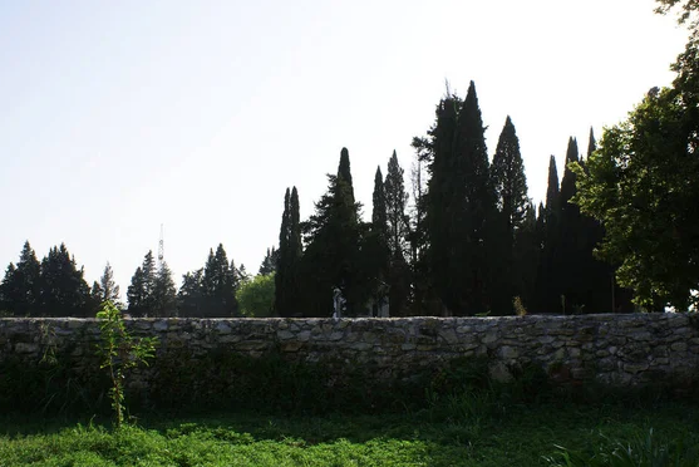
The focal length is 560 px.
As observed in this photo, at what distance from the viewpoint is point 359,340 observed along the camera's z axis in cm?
780

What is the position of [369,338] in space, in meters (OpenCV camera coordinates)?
(0.28, 1.46, 7.80)

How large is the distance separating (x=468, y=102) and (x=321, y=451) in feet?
93.9

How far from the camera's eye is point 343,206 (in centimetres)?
3599

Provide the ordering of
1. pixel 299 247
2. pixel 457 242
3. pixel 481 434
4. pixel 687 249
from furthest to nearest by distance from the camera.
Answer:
pixel 299 247, pixel 457 242, pixel 687 249, pixel 481 434

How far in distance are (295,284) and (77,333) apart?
3188 cm

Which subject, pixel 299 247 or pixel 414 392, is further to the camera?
pixel 299 247

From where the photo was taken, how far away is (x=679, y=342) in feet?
24.4

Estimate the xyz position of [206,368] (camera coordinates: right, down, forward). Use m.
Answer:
(-1.94, 1.83, 7.64)

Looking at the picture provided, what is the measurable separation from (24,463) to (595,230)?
32778 millimetres

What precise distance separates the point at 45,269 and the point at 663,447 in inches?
2676

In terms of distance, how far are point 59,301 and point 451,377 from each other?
62256mm

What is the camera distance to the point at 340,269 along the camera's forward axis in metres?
35.1

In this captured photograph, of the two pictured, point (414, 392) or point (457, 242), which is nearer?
point (414, 392)

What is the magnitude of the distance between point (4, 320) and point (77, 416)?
6.86ft

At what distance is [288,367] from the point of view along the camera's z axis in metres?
7.59

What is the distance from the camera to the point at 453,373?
7.36 m

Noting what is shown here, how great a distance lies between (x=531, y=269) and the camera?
1451 inches

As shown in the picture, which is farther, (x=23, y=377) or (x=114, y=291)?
(x=114, y=291)

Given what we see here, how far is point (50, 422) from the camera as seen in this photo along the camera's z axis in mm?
6625

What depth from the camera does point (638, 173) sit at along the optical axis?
555 inches

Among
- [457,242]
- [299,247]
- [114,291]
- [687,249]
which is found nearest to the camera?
[687,249]

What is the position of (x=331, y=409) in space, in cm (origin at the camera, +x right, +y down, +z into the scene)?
(-23, 228, 723)
